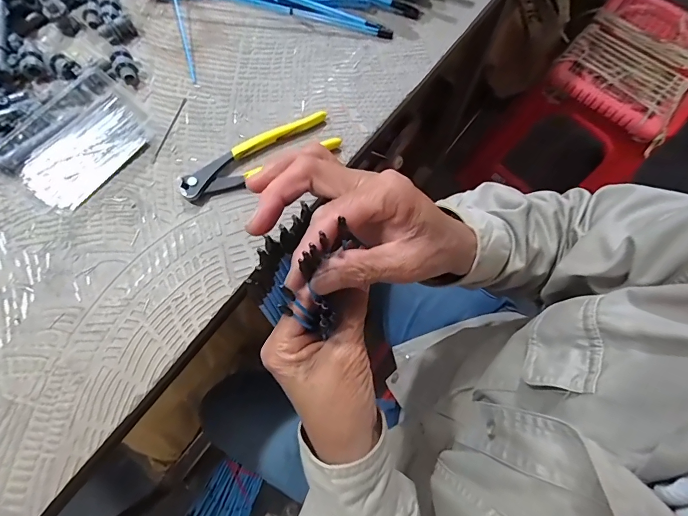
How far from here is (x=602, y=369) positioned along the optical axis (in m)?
0.23

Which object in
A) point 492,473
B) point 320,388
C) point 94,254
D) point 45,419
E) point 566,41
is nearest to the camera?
point 320,388

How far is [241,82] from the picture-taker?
422 millimetres

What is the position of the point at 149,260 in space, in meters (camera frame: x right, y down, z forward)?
(-0.189, 0.003, 0.362)

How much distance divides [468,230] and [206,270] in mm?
245

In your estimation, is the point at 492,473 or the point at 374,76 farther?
the point at 374,76

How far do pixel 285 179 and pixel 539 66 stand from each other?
41.44 inches

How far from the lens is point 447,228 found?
225 mm

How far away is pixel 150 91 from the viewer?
0.42 meters

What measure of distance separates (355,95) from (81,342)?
14.60 inches

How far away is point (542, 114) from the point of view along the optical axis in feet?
3.76

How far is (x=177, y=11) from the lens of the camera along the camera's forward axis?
0.44 m

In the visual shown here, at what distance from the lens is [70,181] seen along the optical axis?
38.5cm

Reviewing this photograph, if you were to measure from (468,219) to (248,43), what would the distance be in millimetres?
348

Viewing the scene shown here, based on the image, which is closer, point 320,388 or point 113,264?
point 320,388

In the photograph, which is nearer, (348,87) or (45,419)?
(45,419)

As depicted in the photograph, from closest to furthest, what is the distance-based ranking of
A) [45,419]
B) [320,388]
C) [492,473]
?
[320,388] < [492,473] < [45,419]

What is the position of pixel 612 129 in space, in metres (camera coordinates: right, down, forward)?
(0.548, -0.263, 0.760)

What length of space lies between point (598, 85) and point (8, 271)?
996 mm

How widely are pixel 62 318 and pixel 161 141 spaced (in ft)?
0.66

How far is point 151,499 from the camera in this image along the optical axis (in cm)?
78.7

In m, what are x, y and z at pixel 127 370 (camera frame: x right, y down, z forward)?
(-0.194, 0.101, 0.334)

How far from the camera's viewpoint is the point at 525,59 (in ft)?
3.20
